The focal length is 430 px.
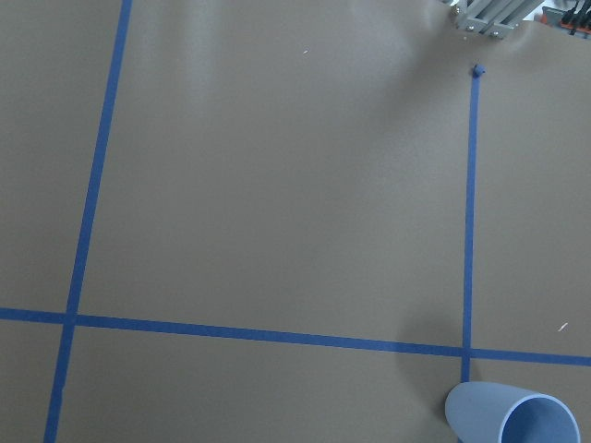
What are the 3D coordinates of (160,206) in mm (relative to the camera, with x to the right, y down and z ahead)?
(-133, -17, 421)

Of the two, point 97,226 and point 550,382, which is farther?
point 550,382

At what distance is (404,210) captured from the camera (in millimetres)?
468

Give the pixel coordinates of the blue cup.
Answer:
(512, 420)

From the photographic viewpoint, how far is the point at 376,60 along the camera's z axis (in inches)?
19.12

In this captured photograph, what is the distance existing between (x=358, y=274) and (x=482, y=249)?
0.147 meters

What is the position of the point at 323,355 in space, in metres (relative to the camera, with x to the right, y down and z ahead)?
(0.028, 0.132, 0.431)

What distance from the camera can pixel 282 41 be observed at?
0.468 metres

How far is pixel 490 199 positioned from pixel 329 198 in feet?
0.623

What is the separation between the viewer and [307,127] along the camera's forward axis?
46.0 centimetres

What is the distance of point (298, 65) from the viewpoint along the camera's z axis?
1.535 ft

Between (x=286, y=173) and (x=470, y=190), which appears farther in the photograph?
(x=470, y=190)

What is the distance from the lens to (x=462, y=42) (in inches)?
20.04

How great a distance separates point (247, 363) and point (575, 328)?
14.69 inches

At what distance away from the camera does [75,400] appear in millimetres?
385

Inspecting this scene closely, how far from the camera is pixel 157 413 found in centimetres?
39.6

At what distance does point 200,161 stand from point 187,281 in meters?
0.121

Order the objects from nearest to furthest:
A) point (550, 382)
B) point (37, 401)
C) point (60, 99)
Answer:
point (37, 401)
point (60, 99)
point (550, 382)
